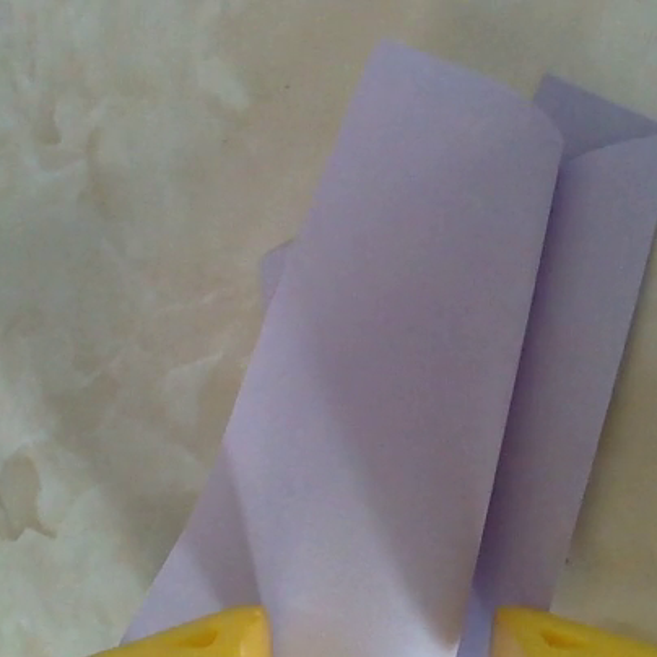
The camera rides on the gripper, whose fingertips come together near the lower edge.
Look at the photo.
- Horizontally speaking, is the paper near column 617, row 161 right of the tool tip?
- yes
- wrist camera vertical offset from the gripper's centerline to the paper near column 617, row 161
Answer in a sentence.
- Go 6.4 centimetres up.
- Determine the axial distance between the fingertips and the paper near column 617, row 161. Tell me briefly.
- 2.1 centimetres more.
